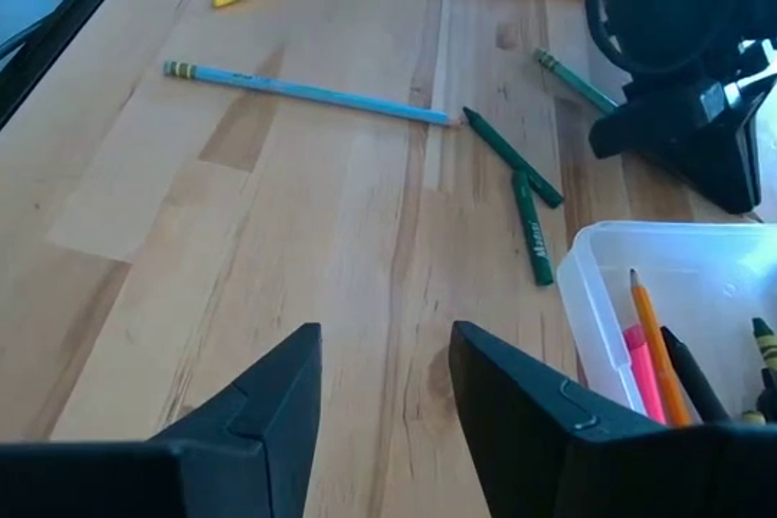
### With the green pencil near <546, 192> as the fixed target, is the blue pencil near <184, 71> moved down or up in the image?
Down.

### Could you check if the blue pencil near <184, 71> is to the left or right of the green pencil near <546, 192> in this image?
Left.

### Looking at this wrist camera image, in which direction, left or right, would the yellow pencil near <671, 389> have to be shifted to sit in line with the gripper?
Left.

### Suppose the gripper extends 9 cm forward. Do the fingertips end up short of the point level with the green pencil near <546, 192>? True or false?
True.

